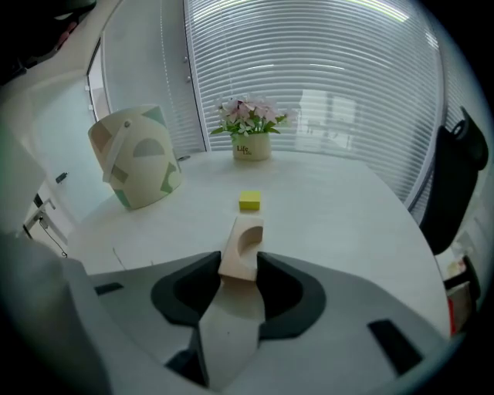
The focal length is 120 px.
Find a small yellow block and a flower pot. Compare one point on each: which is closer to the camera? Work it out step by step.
Small yellow block: at (249, 201), depth ≈ 16.4 cm
Flower pot: at (251, 145), depth ≈ 31.2 cm
Depths: 16.4 < 31.2
Answer: small yellow block
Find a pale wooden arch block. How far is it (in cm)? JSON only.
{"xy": [245, 234], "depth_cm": 12.1}
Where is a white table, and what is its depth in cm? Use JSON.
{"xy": [340, 207], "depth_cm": 15.1}
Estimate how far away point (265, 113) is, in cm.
24.1
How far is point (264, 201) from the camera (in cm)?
18.3
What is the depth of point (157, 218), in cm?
17.2
